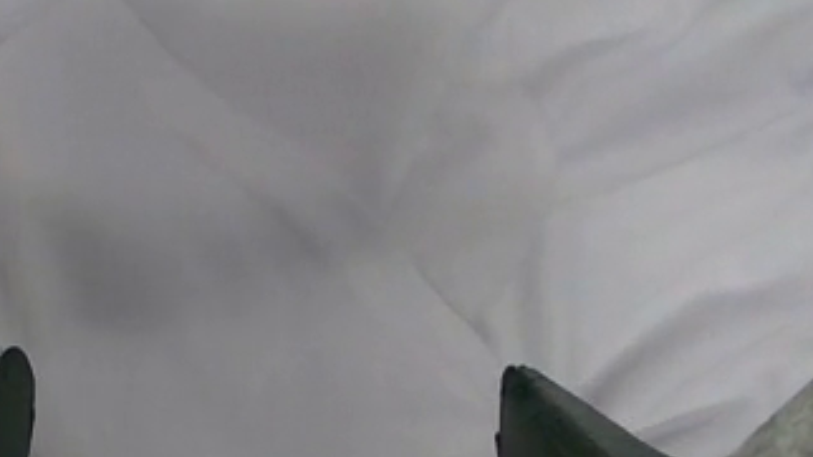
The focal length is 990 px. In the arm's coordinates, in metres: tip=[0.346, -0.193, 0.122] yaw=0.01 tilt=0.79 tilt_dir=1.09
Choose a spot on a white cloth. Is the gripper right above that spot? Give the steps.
White cloth: pixel (374, 31)
Where the gripper would land: (98, 257)
Offset right in the image ≈ 0.072 m
Offset up in the image ≈ 0.056 m
Image right, in the arm's axes = (cos(yaw), sin(yaw)) = (cos(0.01), sin(0.01)) = (1.000, 0.010)
Image up, in the arm's axes = (-sin(yaw), cos(yaw)) = (-0.010, 1.000)
Move = offset right * image right + offset up * image up = 0.072 * (1.000, 0.010) + 0.056 * (-0.010, 1.000) = (0.071, 0.057) m
New position = tip + move = (0.346, -0.193) + (0.071, 0.057) = (0.417, -0.136) m
Distance to move = sqrt(0.071^2 + 0.057^2) = 0.091 m
Lined up (within 0.02 m)? 0.091 >= 0.02, so no
